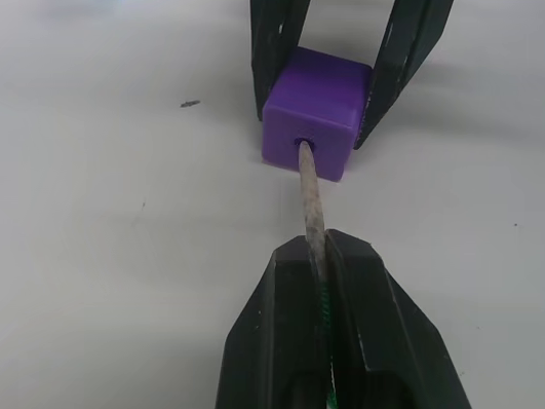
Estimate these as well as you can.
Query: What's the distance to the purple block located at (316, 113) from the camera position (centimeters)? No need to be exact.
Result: 12 centimeters
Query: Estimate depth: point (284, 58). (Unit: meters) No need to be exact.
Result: 0.13 meters
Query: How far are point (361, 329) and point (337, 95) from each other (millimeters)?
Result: 84 millimeters
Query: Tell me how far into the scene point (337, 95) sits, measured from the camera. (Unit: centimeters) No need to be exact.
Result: 13 centimeters
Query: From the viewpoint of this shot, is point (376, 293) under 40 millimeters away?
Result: No
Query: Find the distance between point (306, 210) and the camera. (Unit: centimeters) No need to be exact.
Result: 10 centimeters
